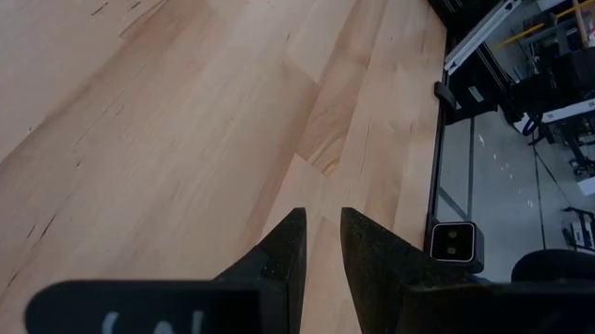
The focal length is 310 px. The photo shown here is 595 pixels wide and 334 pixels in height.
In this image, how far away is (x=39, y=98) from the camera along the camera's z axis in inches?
6.06

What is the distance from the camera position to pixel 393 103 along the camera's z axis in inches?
14.67

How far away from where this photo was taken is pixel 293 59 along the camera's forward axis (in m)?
0.280

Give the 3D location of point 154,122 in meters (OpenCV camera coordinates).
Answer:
(-0.088, -0.027, 0.187)

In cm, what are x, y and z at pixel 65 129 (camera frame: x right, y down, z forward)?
(-12.1, -1.9, 15.8)

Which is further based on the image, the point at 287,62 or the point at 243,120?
the point at 287,62

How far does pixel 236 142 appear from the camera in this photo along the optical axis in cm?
22.1

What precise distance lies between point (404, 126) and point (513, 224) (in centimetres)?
310.2

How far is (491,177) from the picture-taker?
2708 millimetres

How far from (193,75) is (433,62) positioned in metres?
0.408

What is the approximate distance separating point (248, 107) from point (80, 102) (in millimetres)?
107

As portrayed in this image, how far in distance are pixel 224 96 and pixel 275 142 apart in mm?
52

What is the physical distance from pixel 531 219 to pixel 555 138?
216.8cm

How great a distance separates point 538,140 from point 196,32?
16.435 ft

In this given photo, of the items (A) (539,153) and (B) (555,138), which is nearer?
(A) (539,153)

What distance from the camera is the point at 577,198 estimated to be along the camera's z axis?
4589 millimetres

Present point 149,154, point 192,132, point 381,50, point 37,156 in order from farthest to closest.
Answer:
point 381,50 > point 192,132 > point 149,154 > point 37,156

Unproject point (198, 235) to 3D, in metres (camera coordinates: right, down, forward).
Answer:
(-0.061, 0.043, 0.188)

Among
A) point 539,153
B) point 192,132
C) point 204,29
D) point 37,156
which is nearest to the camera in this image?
point 37,156

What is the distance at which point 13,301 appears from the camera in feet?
0.430

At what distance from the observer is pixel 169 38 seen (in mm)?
207

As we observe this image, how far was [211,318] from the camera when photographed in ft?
0.115

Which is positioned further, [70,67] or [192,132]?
[192,132]
